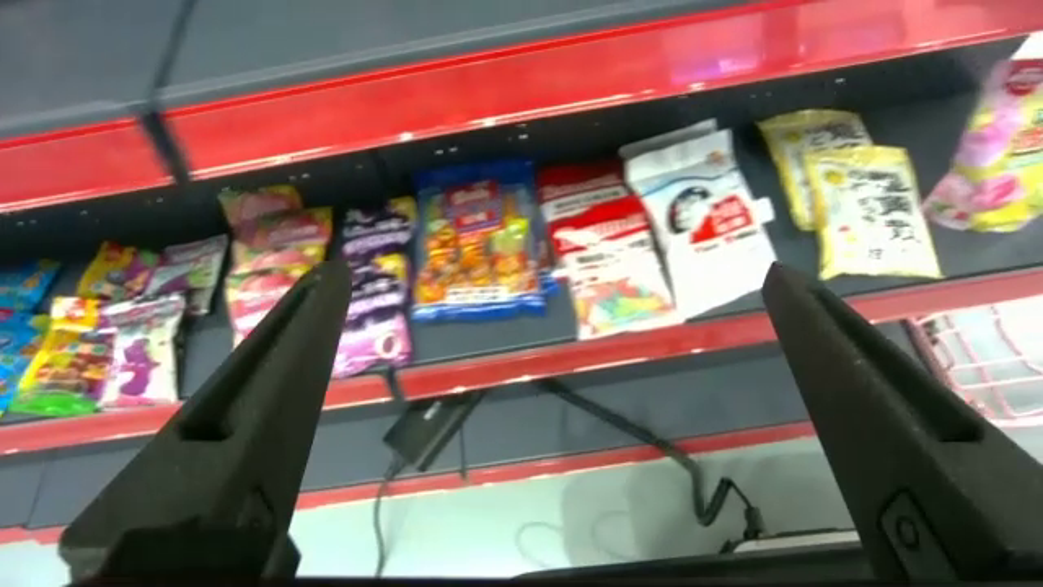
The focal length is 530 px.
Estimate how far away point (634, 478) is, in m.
1.02
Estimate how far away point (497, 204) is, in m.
0.71
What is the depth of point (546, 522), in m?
1.00
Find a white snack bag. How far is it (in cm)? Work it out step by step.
Location: (686, 180)
Edges: (675, 145), (735, 298)
Apparent span = sqrt((735 - 675)**2 + (298 - 145)**2) = 164 px
Physical span ~ 20.9 cm
Depth = focal length * physical span / apparent span = 530 * 20.9 / 164 = 67.5 cm
